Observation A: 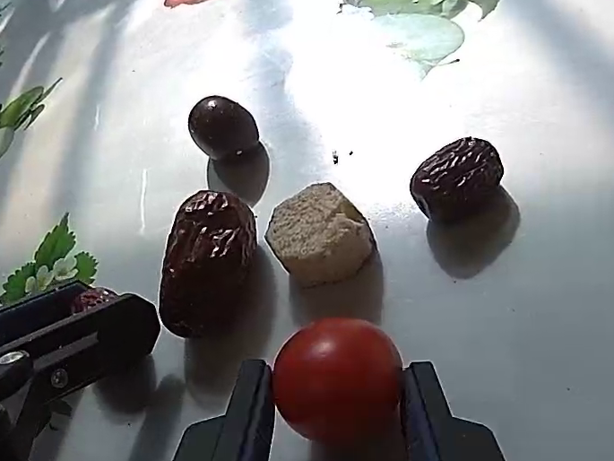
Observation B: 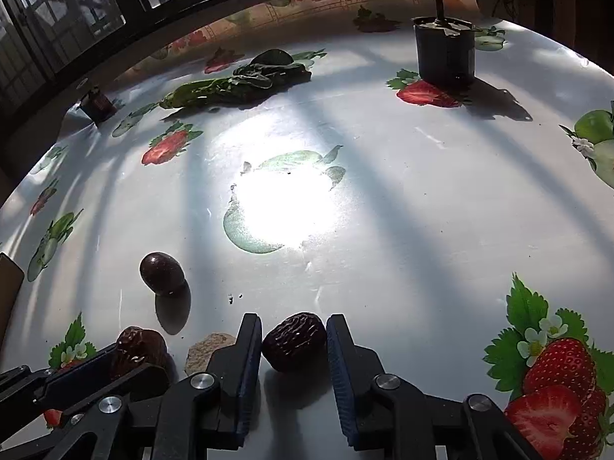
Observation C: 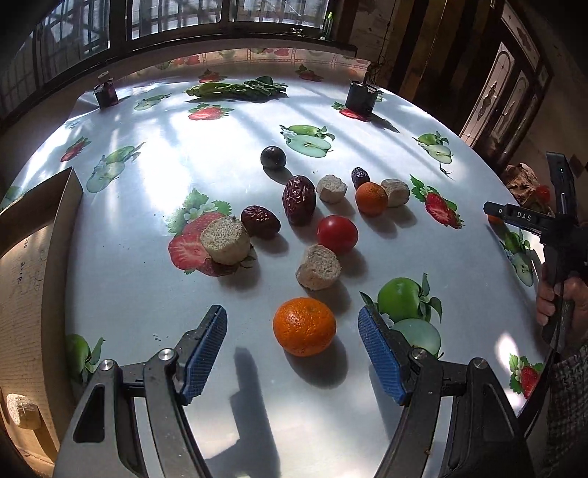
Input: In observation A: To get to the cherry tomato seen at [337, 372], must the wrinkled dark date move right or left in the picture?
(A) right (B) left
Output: (A) right
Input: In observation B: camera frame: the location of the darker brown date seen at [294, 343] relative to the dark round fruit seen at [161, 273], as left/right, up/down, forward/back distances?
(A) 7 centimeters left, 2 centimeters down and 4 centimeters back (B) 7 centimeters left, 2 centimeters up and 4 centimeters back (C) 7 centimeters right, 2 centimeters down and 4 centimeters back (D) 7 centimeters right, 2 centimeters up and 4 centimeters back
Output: (C) 7 centimeters right, 2 centimeters down and 4 centimeters back
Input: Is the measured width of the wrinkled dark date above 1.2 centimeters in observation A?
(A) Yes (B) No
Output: (A) Yes
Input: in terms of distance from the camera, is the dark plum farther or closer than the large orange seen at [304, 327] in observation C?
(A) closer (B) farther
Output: (B) farther
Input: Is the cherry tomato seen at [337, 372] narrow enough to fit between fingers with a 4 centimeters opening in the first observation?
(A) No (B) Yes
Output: (B) Yes
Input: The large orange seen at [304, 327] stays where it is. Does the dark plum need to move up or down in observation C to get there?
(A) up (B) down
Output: (B) down
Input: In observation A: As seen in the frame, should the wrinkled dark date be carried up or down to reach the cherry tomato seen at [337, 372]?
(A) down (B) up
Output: (A) down
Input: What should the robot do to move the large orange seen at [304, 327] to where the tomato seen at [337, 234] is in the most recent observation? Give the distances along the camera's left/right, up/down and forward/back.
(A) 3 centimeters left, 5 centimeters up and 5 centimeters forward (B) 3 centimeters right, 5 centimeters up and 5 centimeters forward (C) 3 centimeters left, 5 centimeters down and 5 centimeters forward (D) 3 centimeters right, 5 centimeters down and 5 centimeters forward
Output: (B) 3 centimeters right, 5 centimeters up and 5 centimeters forward
